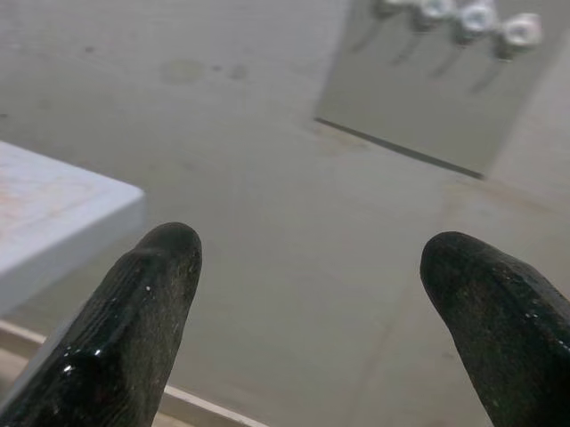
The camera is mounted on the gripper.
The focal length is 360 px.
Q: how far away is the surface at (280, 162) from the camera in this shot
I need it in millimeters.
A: 632 millimeters
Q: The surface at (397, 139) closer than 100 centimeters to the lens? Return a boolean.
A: true
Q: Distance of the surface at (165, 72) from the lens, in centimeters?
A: 62.0 centimeters
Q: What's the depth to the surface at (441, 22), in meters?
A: 0.506 meters
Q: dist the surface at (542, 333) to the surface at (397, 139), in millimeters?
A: 553 millimeters
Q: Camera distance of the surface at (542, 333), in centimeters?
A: 6.1 centimeters
